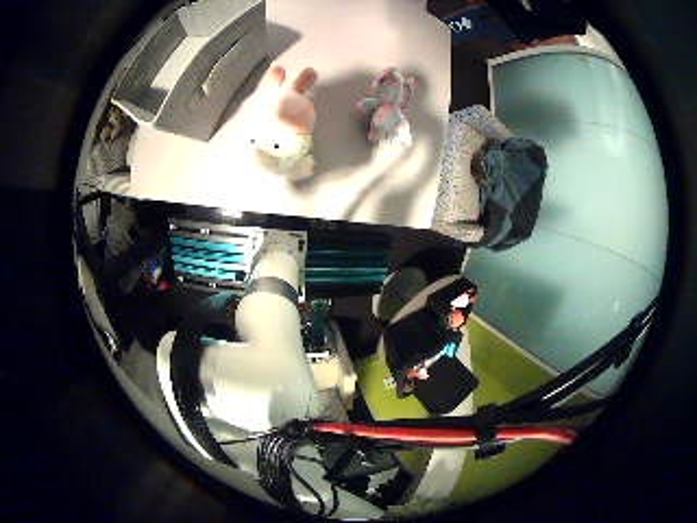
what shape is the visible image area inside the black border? It's roughly circular, like a fisheye view.
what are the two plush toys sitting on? a white tabletop
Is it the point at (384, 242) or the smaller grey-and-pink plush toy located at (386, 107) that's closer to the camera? smaller grey-and-pink plush toy located at (386, 107)
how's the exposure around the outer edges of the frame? very dark, nearly black
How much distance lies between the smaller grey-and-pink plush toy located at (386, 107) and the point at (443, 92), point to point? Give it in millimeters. 269
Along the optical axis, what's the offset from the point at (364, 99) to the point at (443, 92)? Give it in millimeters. 108
